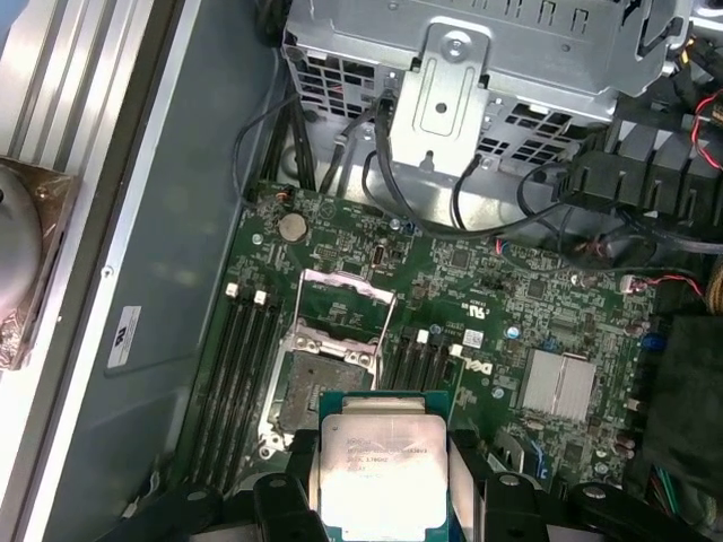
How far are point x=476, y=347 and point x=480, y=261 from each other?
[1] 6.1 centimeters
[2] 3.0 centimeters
1

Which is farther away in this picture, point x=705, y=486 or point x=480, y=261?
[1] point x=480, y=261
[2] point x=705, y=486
1

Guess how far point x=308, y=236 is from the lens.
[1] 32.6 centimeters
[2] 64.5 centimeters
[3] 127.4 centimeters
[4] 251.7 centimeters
1

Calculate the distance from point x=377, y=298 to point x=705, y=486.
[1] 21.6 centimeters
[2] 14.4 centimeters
1

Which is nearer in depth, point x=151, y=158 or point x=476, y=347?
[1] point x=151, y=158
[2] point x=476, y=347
1

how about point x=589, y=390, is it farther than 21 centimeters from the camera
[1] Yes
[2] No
1

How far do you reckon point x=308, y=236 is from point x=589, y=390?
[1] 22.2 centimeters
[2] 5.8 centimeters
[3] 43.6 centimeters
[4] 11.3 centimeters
1

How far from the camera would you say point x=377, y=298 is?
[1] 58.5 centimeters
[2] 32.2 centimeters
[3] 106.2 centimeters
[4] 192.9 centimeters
2

